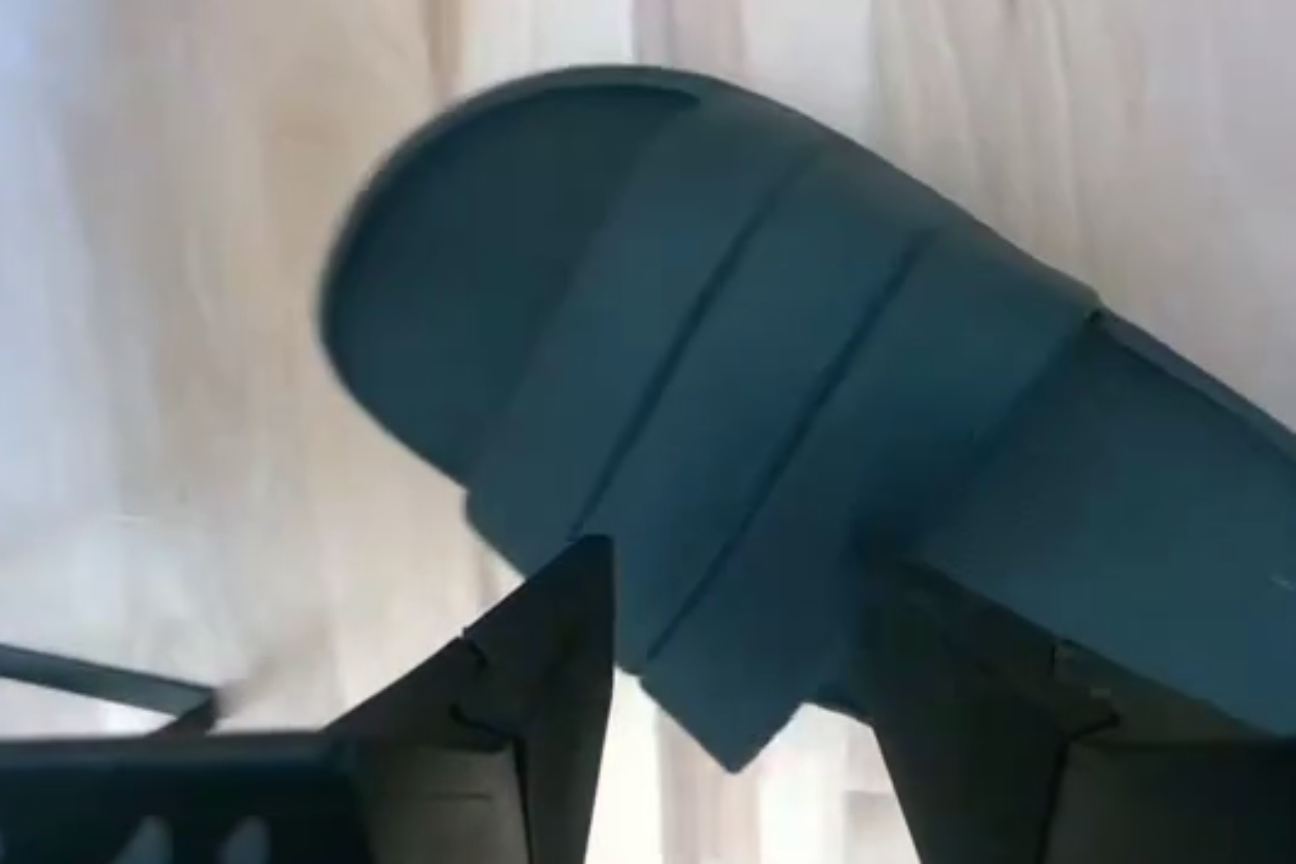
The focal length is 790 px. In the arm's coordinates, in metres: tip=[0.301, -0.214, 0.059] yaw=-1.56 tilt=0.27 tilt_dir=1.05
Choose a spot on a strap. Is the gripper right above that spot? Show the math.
Strap: at (784, 484)
Spot straight below the gripper: (753, 547)
Offset right in the image ≈ 0.004 m
Offset up in the image ≈ 0.011 m
Image right, in the arm's axes = (cos(yaw), sin(yaw)) = (cos(-1.56), sin(-1.56)) = (0.011, -1.000)
Image up, in the arm's axes = (-sin(yaw), cos(yaw)) = (1.000, 0.011)
Move = offset right · image right + offset up · image up = 0.004 · (0.011, -1.000) + 0.011 · (1.000, 0.011) = (0.011, -0.004) m
Target = tip + move = (0.301, -0.214) + (0.011, -0.004) = (0.312, -0.218) m
Length of the move = √(0.011² + (-0.004)²) = 0.012 m
Lined up (within 0.02 m)? 0.012 < 0.02, so yes
